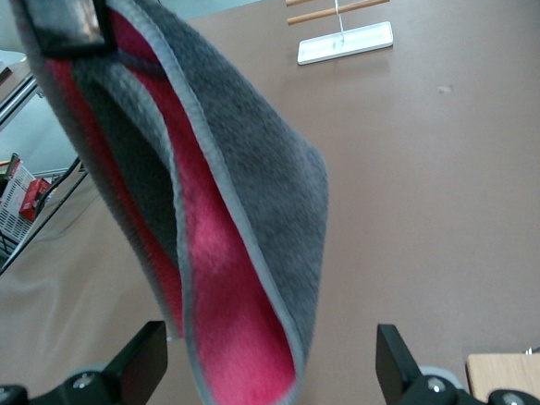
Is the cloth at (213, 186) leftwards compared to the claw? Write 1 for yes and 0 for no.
1
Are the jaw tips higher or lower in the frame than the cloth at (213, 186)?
lower
